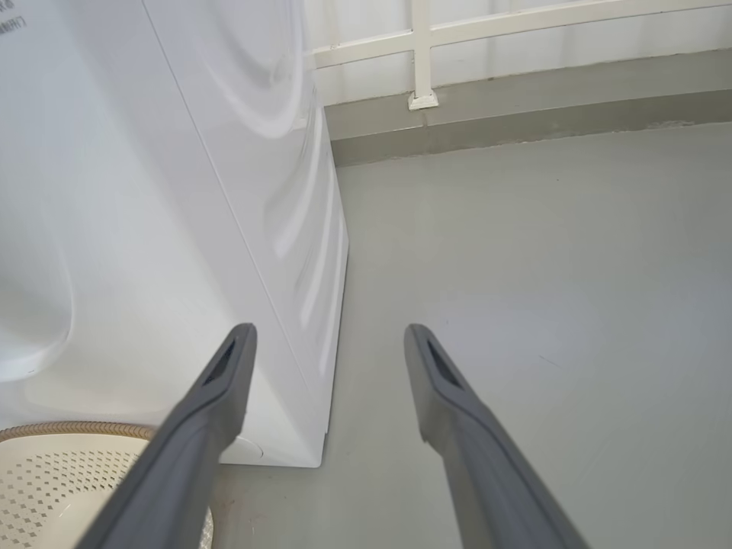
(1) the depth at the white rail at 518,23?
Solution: The white rail at 518,23 lies at roughly 939 mm from the camera.
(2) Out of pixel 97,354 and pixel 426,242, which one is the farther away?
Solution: Between pixel 97,354 and pixel 426,242, the more distant from the lens is pixel 426,242.
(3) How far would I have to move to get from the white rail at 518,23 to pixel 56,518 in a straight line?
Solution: Measured point to point, the white rail at 518,23 and pixel 56,518 are 1270 mm apart.
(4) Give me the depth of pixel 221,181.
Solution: The depth of pixel 221,181 is 218 mm.
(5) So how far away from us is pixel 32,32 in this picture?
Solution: Measured from the camera, pixel 32,32 is 122 mm away.
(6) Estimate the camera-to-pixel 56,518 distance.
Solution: Along the camera's viewing axis, pixel 56,518 is 390 mm out.
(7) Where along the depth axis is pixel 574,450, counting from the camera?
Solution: Pixel 574,450 has a depth from the camera of 414 mm.
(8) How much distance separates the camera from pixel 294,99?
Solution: Pixel 294,99 is at a depth of 405 mm.
